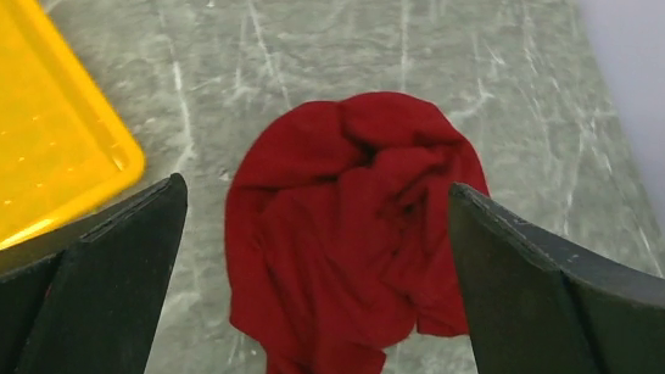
the yellow tray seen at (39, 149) forward separation from the fingertips along the gripper's axis (m): 0.162
L/R of the yellow tray w.r.t. gripper: left
